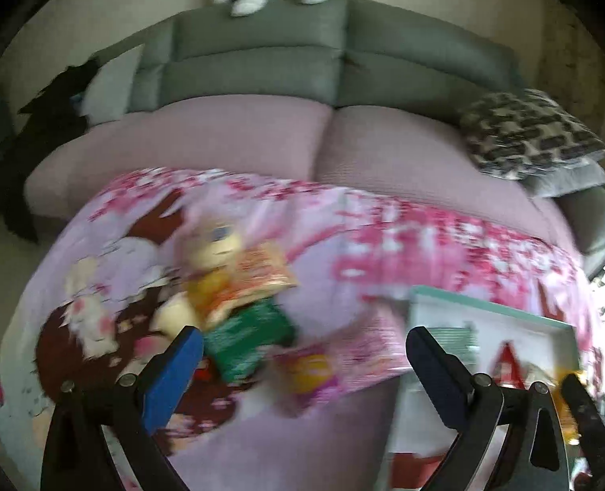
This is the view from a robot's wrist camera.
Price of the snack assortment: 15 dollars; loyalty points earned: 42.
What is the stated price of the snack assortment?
The stated price of the snack assortment is 15 dollars.
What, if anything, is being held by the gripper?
The gripper is not holding anything.
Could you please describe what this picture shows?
Dark gripper fingers are positioned above a pink floral cloth bearing colourful packets and a tray, with a sofa and cushions behind.
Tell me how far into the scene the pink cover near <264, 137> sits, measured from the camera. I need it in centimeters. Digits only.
50
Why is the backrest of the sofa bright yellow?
It is greyish green, not yellow.
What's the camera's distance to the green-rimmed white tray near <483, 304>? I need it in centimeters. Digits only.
20
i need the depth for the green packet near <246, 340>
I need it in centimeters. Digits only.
18
